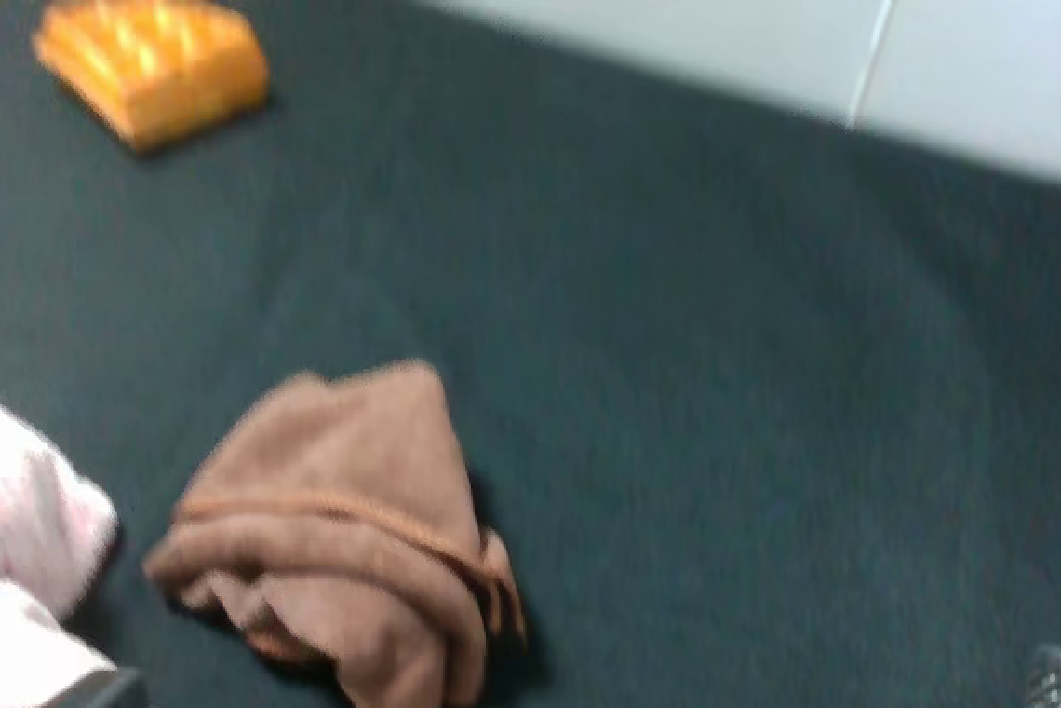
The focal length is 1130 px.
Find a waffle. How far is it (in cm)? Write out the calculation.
Position in the image: (147, 68)
Edges: (56, 76), (268, 76)
Span in the image = 268 − 56 = 212 px
Actual span ≈ 10.6 cm
Distance from the camera = focal length × actual span / span in the image = 1130 × 10.6 / 212 = 56.5 cm
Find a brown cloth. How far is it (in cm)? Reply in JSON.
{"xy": [337, 531], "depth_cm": 38.0}
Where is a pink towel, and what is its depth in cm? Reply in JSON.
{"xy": [13, 559], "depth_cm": 37.1}
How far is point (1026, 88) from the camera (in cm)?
60.4
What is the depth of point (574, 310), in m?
0.52
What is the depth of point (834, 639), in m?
0.43
